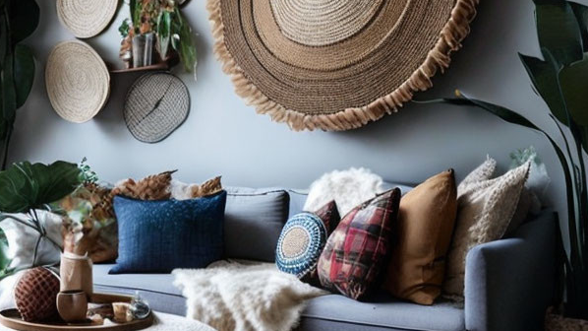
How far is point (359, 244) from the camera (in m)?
2.658
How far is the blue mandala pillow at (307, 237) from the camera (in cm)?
296.1
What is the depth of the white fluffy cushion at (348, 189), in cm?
312.7
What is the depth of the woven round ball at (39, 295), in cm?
214.3
